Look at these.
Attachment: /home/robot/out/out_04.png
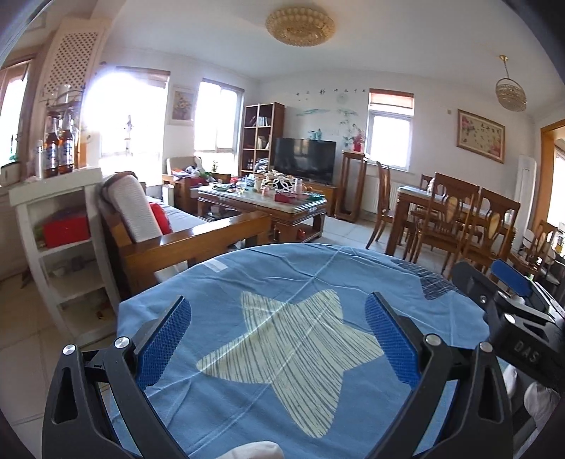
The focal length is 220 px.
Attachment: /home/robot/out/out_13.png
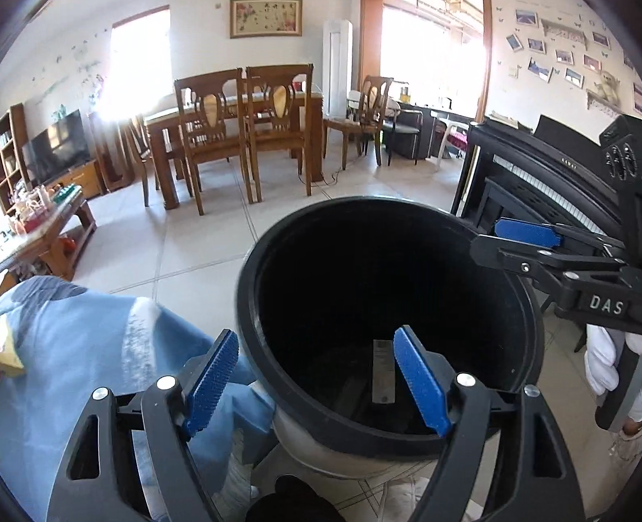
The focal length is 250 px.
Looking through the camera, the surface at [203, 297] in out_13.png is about 1.1 meters away.
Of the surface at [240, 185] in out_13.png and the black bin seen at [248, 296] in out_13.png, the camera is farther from the surface at [240, 185] in out_13.png.
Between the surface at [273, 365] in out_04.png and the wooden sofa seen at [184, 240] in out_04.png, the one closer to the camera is the surface at [273, 365] in out_04.png.
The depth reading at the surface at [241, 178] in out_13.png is 2.2 meters.
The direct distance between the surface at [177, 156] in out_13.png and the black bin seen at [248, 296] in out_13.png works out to 2.1 meters.
